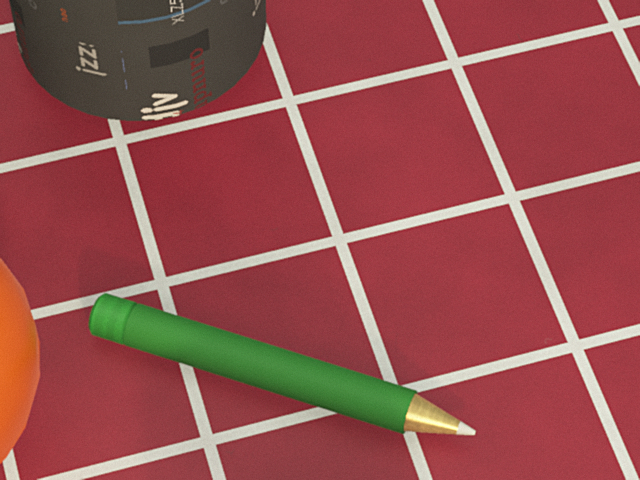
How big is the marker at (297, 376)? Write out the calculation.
Real size: about 10.7 cm
Opposite edges: (91, 312), (474, 432)
Size in the image = sqrt((474 - 91)^2 + (432 - 312)^2) = 401 px
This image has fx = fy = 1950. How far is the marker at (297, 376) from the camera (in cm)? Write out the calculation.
Depth = focal length * real size / size in the image = 1950 * 10.7 / 401 = 52.0 cm
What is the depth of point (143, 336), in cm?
52.0
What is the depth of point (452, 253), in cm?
54.7
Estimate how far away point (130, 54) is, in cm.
54.1
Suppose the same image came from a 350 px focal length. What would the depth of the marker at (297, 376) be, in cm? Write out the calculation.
Depth = focal length * real size / size in the image = 350 * 10.7 / 401 = 9.3 cm
